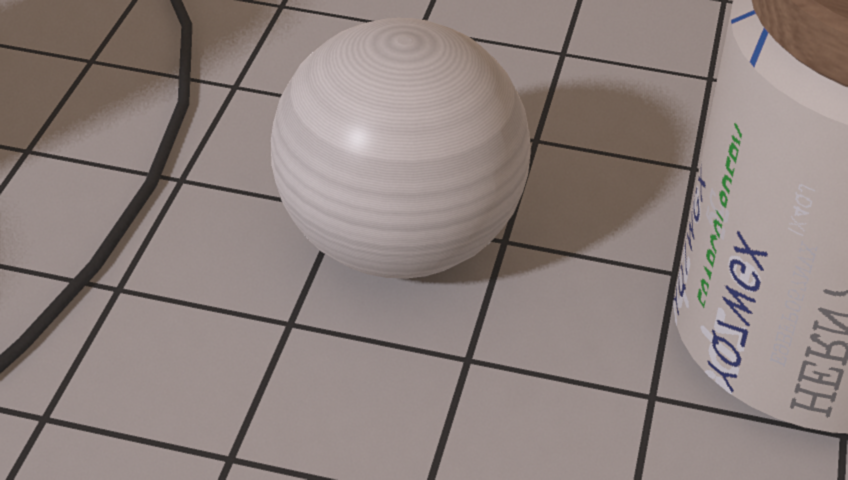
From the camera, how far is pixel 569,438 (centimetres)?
37.4 centimetres.
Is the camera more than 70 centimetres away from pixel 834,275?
No.
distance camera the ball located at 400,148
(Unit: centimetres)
36.9 centimetres.
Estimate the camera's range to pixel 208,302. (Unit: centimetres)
40.4 centimetres.
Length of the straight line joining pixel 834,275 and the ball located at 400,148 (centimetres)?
10.4 centimetres.
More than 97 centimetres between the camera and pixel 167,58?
No.
